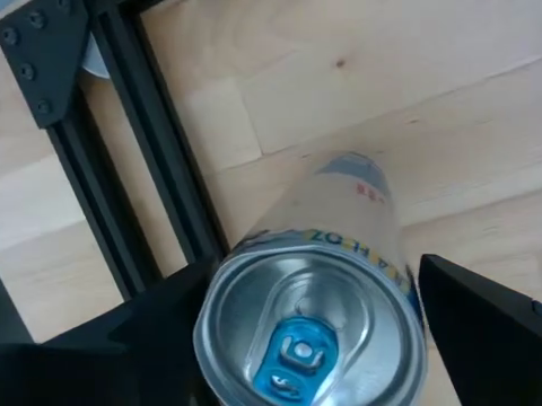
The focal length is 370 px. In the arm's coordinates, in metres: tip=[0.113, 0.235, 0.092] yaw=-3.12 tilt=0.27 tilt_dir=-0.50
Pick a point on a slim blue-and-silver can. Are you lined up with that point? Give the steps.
Slim blue-and-silver can: at (303, 337)
Going straight down, the gripper lands at: (312, 270)
Gap right in the image ≈ 0.001 m
Gap up in the image ≈ -0.010 m
Image right, in the arm's axes = (cos(yaw), sin(yaw)) = (cos(-3.12), sin(-3.12)) = (-1.000, -0.022)
Image up, in the arm's axes = (-sin(yaw), cos(yaw)) = (0.022, -1.000)
Move = gap right × image right + gap up × image up = 0.001 × (-1.000, -0.022) + (-0.010) × (0.022, -1.000) = (-0.001, 0.010) m
Target = tip + move = (0.113, 0.235) + (-0.001, 0.010) = (0.112, 0.245) m
Distance to move = √((-0.001)² + 0.010²) = 0.010 m
Lined up (within 0.02 m)? 0.010 < 0.02, so yes
